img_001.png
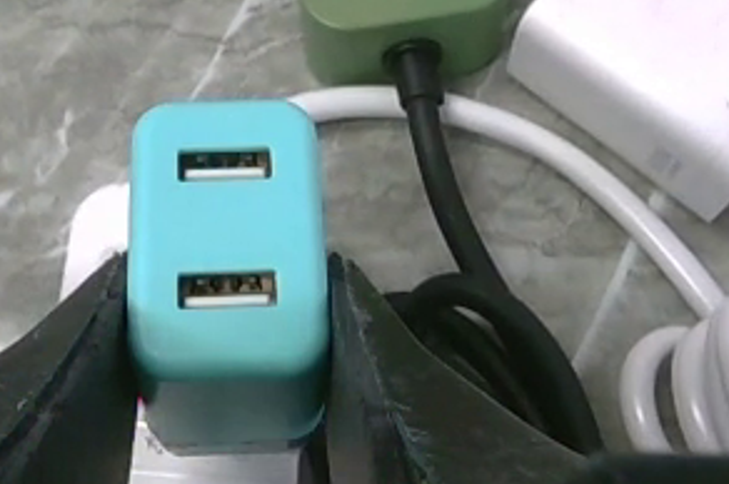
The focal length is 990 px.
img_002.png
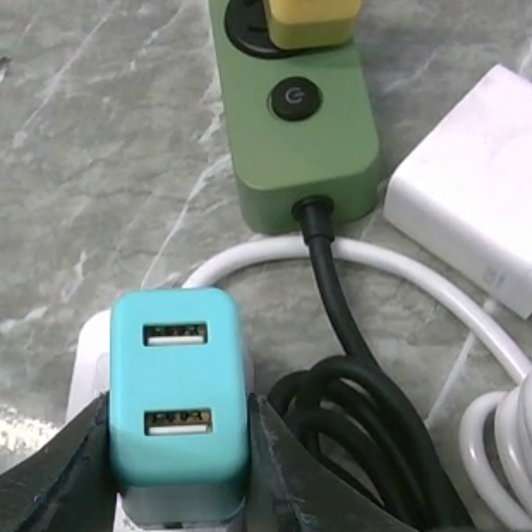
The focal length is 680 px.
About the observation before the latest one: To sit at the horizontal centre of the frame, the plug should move right.
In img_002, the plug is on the left.
